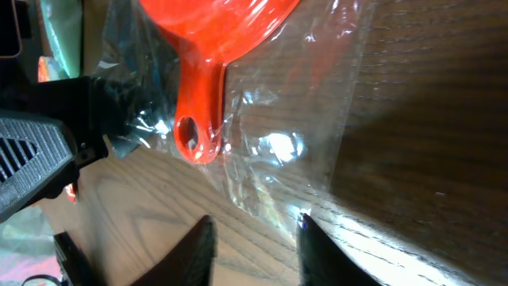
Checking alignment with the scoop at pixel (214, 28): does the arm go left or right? left
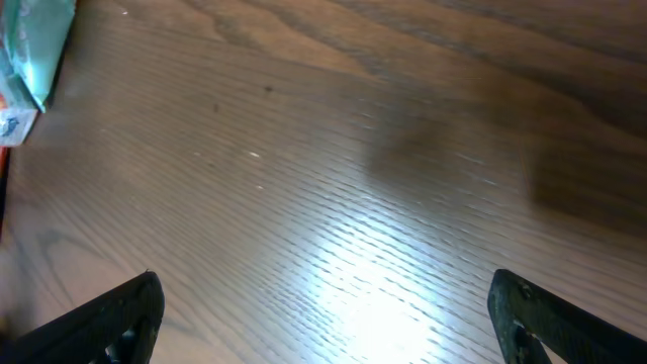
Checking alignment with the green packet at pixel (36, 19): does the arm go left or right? left
